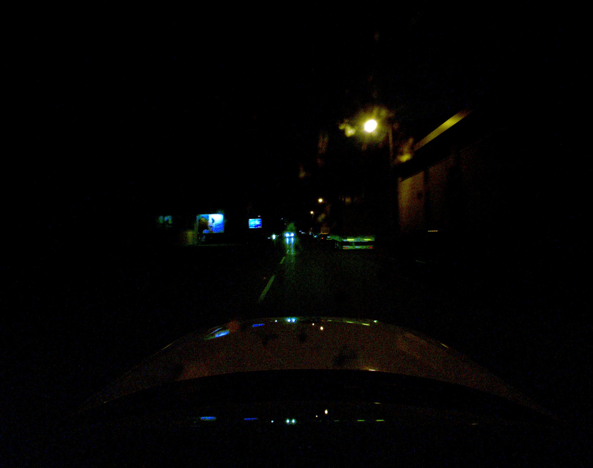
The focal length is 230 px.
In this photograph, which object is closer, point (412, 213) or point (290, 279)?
point (290, 279)

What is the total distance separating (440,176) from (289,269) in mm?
12824

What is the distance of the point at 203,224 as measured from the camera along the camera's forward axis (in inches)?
1248

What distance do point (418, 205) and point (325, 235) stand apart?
1843 cm

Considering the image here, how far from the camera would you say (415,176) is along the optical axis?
61.2ft

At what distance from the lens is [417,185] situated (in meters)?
18.3

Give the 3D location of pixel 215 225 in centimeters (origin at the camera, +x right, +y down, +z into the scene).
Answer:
(-1116, -113, 3167)

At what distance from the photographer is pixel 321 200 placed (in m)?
60.1

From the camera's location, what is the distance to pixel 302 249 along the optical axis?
20095mm

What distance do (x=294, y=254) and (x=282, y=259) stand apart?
2876 millimetres

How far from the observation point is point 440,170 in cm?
1524

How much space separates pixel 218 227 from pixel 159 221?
26.4 feet

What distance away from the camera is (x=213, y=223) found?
1248 inches

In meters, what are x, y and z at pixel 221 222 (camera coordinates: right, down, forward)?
(-10.33, -1.63, 31.69)

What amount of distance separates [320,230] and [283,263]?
22108 millimetres

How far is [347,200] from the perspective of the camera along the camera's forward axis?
44.8m

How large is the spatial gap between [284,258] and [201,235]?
1020 inches

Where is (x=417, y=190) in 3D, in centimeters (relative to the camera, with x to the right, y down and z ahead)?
(983, -345, 1837)

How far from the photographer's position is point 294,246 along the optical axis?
80.3 feet
